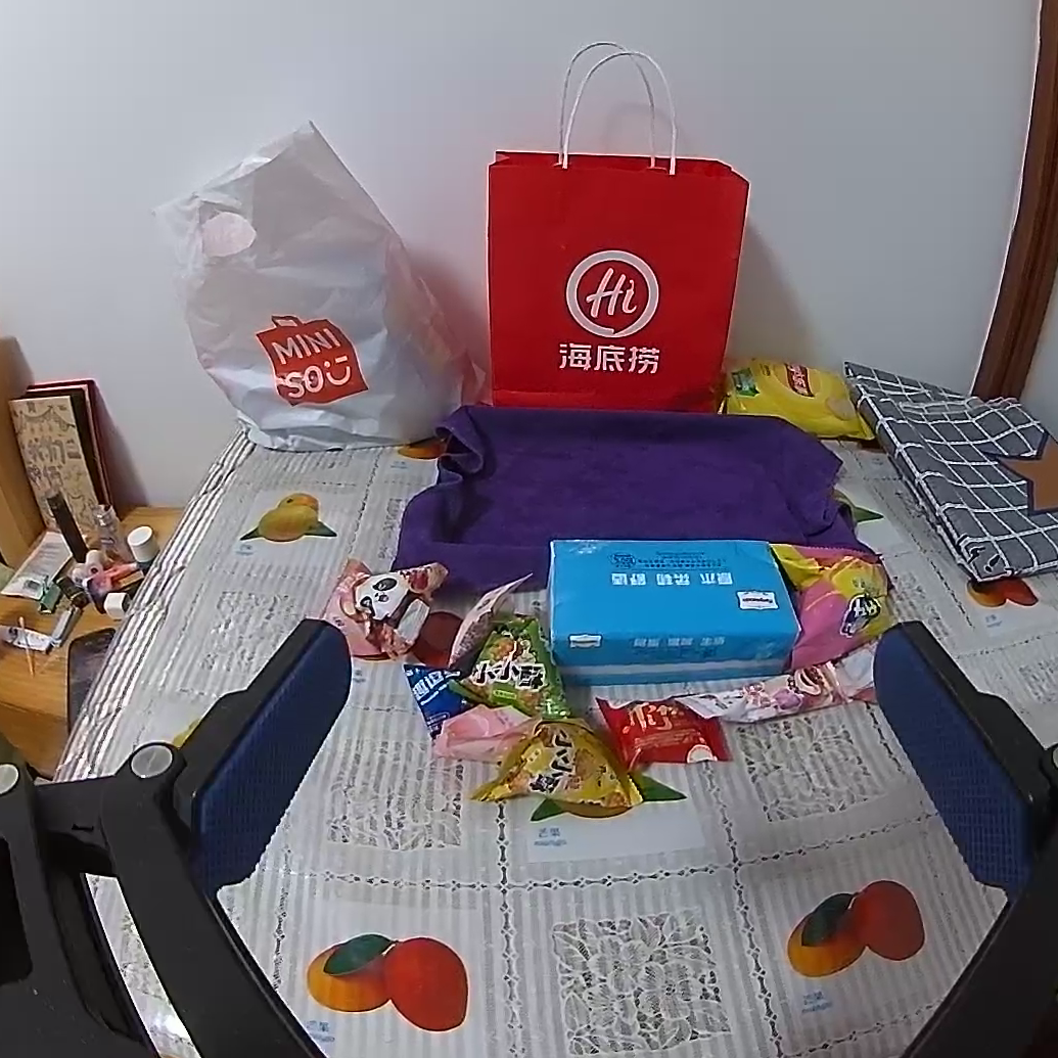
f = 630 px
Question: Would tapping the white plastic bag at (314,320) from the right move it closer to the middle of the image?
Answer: no

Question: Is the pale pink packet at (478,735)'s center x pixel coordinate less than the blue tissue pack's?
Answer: yes

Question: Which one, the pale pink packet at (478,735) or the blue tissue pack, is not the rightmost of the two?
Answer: the pale pink packet

